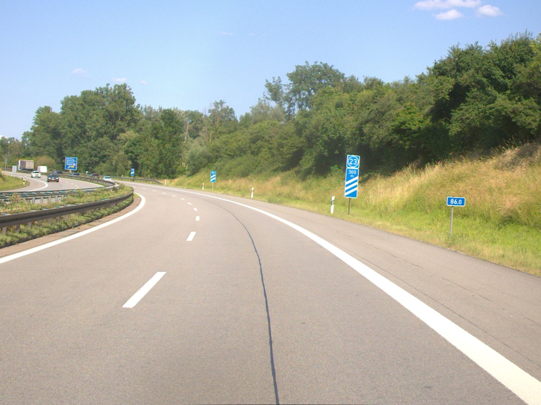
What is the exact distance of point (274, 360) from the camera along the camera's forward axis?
10.2 m

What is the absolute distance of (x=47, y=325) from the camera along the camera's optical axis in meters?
12.8

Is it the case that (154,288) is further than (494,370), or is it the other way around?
(154,288)

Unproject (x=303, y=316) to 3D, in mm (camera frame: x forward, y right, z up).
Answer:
(13743, 392, -1341)

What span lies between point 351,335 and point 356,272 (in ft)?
27.9

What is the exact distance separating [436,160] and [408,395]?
6565 centimetres

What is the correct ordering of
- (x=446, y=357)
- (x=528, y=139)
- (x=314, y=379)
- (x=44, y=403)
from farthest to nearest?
(x=528, y=139) > (x=446, y=357) > (x=314, y=379) > (x=44, y=403)

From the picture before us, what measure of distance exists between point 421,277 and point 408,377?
32.5ft

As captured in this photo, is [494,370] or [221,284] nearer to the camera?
[494,370]

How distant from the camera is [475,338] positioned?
11603mm

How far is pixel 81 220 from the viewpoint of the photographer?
4239 cm

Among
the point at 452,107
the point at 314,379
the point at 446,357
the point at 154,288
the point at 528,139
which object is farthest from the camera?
the point at 452,107

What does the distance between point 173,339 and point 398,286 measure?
21.5 feet

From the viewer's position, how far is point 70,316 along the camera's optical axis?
541 inches

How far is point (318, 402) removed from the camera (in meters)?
8.22

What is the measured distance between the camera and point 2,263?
2309 cm

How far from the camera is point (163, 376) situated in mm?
9330

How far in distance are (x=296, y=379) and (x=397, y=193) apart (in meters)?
56.5

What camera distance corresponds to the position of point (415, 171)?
230 ft

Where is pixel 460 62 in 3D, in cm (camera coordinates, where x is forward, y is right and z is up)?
(6502, 1064, 784)

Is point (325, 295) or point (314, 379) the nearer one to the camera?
point (314, 379)

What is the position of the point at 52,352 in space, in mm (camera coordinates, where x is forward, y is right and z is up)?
(10748, -2020, -1384)

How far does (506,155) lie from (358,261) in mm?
35905
